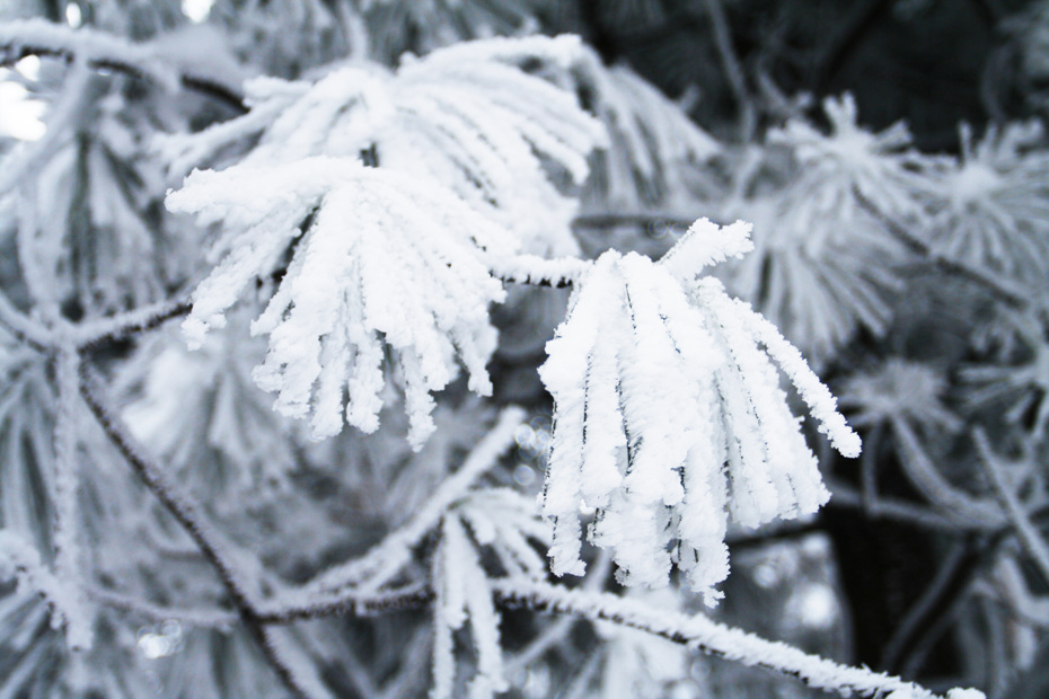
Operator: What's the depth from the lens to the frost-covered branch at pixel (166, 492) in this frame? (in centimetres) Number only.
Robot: 26.1
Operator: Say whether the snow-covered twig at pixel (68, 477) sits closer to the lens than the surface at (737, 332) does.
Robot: No.
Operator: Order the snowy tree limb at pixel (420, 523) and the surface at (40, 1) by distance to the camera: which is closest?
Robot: snowy tree limb at pixel (420, 523)
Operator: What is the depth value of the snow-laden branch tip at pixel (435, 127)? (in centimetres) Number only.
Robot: 24.4
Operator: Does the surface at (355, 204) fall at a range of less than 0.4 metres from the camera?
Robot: Yes.
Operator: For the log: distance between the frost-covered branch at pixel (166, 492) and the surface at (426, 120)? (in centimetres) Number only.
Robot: 14.5
